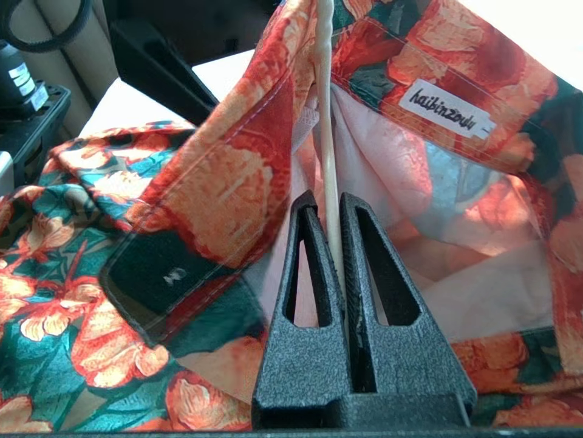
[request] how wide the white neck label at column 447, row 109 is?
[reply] 0.013 m.
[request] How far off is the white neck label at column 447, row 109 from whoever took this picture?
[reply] 0.165 m.
